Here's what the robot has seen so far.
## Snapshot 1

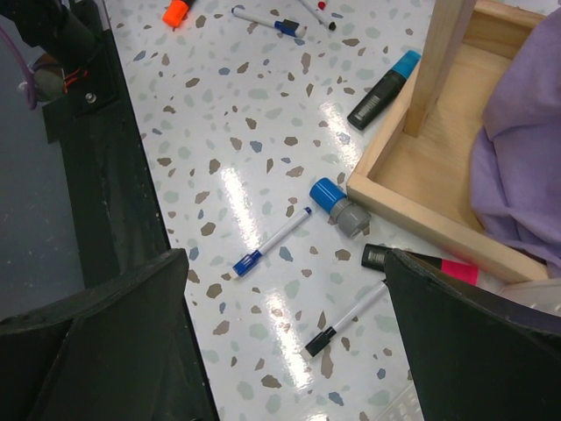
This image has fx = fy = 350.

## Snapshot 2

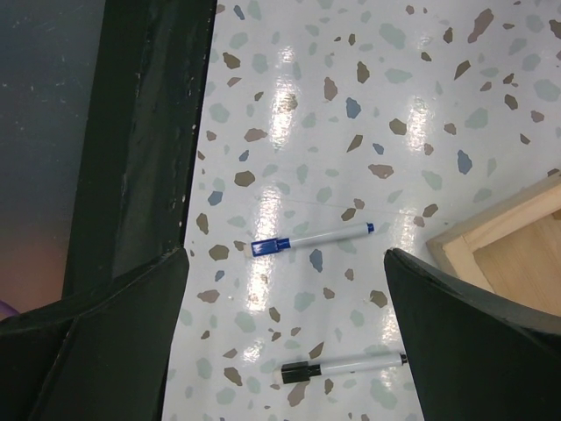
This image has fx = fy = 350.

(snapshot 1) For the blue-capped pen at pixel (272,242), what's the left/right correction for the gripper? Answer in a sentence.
It's 1.5 centimetres to the left.
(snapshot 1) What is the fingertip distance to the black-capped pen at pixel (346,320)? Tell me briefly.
21.6 centimetres, roughly.
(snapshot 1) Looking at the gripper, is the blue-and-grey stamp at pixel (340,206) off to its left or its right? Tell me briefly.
Right, that's it.
